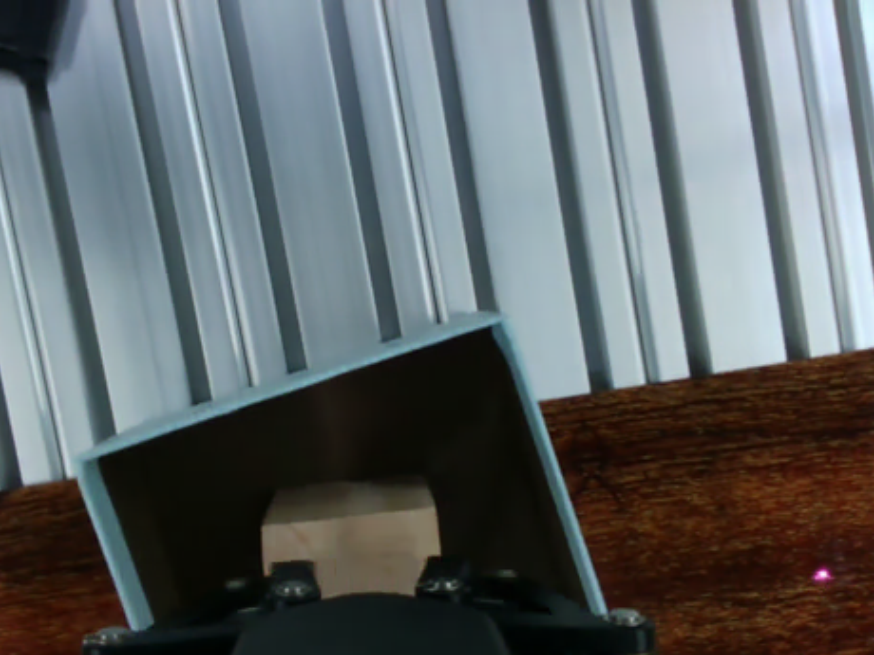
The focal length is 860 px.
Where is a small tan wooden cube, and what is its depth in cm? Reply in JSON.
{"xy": [352, 524], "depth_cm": 28.6}
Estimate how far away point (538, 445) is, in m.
0.293
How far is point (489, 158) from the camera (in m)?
0.342
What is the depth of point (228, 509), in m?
0.343
